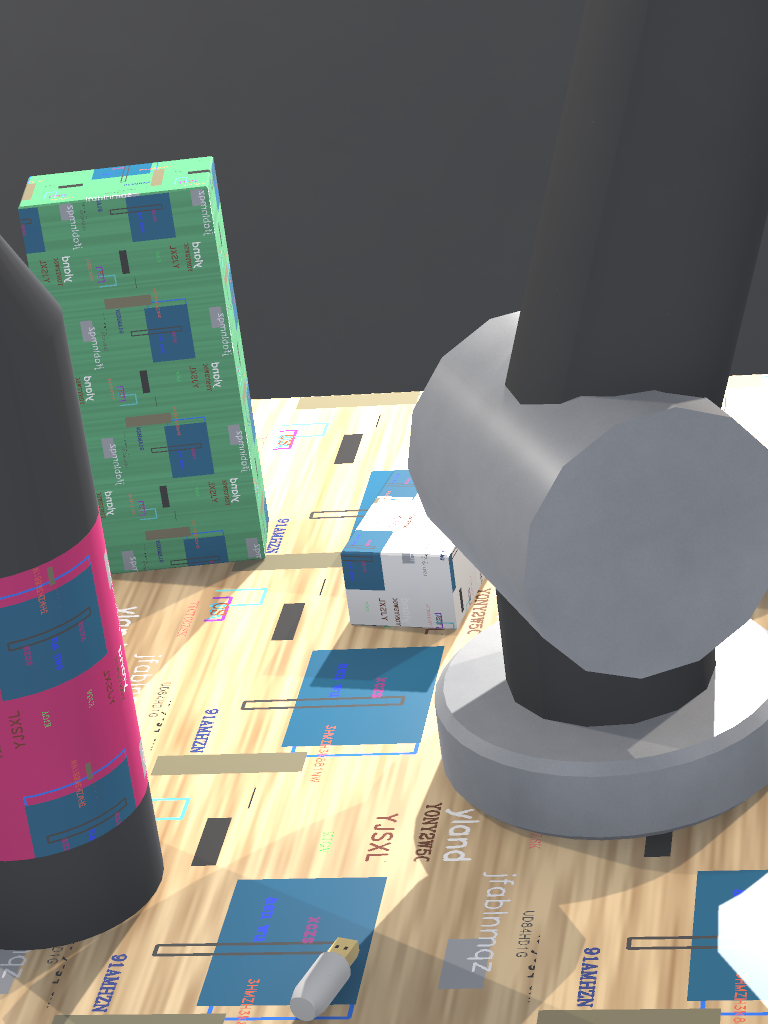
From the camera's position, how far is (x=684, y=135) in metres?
1.011

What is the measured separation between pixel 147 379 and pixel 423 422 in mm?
219

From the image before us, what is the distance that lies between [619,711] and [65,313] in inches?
13.34

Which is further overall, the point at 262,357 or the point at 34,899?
the point at 262,357

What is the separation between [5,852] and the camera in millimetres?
1053

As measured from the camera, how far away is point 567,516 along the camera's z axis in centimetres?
103.0

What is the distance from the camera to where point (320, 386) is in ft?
5.792

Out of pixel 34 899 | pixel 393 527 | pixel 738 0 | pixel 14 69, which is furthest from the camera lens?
pixel 14 69

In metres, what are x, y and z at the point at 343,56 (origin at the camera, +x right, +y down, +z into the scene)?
(-0.023, -0.264, 1.666)

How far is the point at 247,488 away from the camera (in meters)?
1.319

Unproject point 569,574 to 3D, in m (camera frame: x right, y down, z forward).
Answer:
(0.067, 0.023, 1.040)

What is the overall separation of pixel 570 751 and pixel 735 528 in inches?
4.20

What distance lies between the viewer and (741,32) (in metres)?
1.000

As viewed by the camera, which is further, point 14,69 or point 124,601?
point 14,69

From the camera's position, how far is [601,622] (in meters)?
1.053

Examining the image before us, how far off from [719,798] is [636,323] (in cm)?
18.8

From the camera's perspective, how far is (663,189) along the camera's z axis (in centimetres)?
101.7

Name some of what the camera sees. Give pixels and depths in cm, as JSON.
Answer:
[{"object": "box", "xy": [154, 358], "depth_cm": 129.0}]
